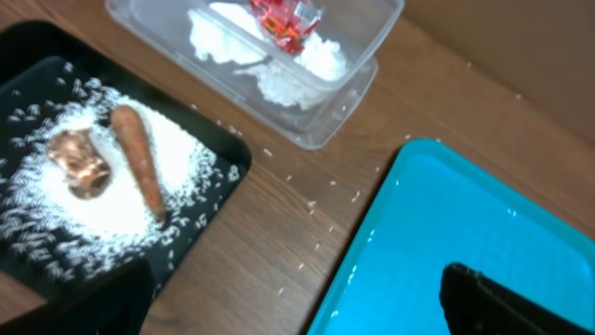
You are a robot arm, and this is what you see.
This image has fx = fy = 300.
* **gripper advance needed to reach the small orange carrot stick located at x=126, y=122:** 204 millimeters.
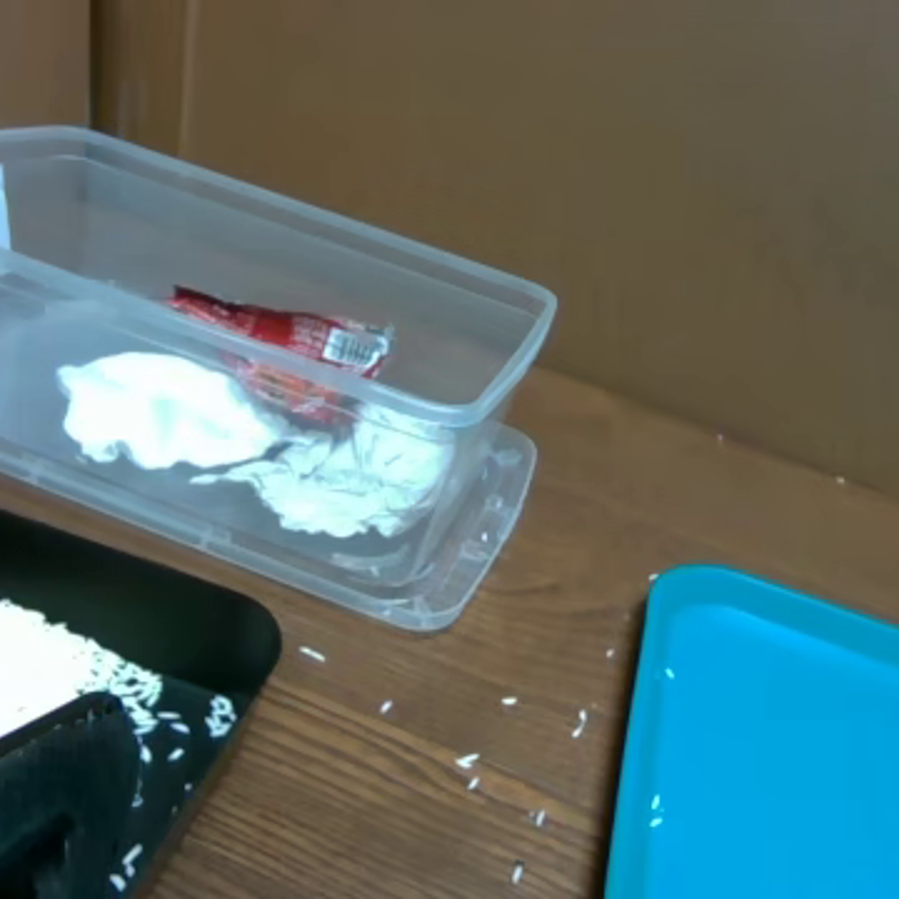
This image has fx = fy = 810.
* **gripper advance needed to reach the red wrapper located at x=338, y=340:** 356 millimeters.
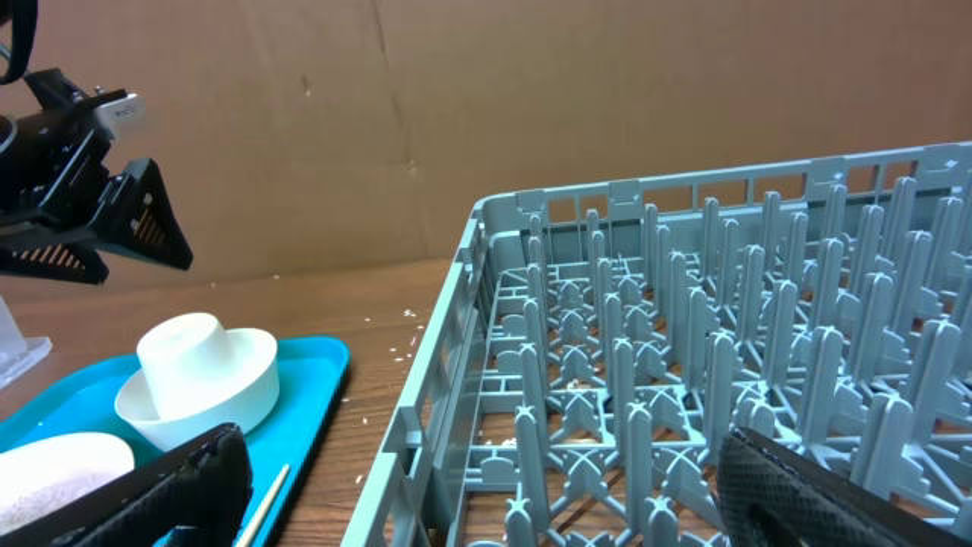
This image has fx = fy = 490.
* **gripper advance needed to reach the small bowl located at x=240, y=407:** 218 millimeters.
